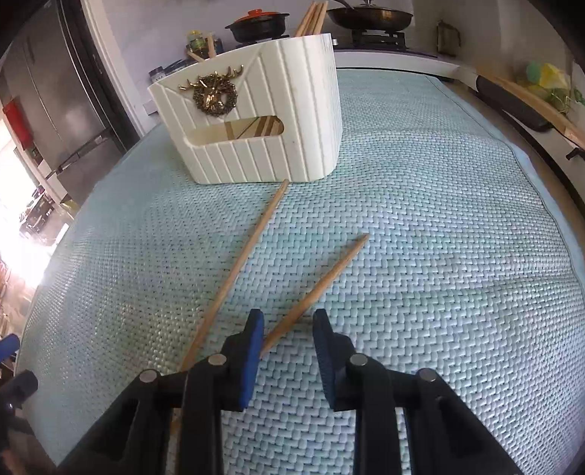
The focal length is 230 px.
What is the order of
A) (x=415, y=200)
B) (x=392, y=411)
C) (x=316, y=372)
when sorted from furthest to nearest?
(x=415, y=200) → (x=316, y=372) → (x=392, y=411)

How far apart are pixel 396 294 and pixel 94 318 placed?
0.846 feet

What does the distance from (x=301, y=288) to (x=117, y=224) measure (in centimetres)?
25.7

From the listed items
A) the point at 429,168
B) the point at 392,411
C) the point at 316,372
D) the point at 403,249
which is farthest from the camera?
the point at 429,168

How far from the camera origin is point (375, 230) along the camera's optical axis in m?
0.16

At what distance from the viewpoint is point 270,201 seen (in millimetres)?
192

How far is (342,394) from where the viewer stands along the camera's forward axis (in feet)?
0.21

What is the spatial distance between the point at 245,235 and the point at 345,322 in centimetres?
9.7

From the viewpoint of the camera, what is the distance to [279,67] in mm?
122

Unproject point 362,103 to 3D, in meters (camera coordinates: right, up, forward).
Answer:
(0.114, 0.221, 0.321)

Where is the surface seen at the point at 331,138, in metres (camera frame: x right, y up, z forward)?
(0.034, 0.085, 0.185)

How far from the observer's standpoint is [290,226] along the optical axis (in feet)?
0.56

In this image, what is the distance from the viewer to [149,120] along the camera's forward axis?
2.161 feet

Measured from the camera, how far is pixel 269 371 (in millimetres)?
110

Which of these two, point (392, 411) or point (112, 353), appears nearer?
point (392, 411)

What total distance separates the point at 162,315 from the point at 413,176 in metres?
0.24

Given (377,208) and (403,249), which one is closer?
(403,249)

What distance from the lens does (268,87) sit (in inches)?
5.37

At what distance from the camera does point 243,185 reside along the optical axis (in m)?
0.22

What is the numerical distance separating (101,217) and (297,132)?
0.32 meters

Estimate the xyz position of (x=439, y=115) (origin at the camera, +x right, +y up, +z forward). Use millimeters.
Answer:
(231, 197, 274)

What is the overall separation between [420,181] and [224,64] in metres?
0.18

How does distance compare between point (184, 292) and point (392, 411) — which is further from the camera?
point (184, 292)
